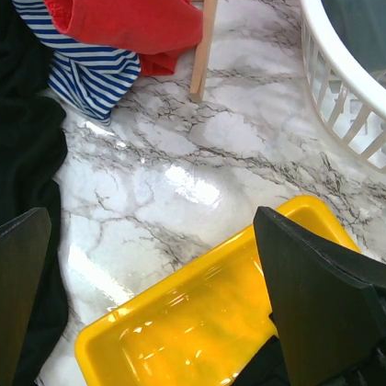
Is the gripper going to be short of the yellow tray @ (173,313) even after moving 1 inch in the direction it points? yes
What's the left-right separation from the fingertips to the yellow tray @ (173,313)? 1.4 centimetres right
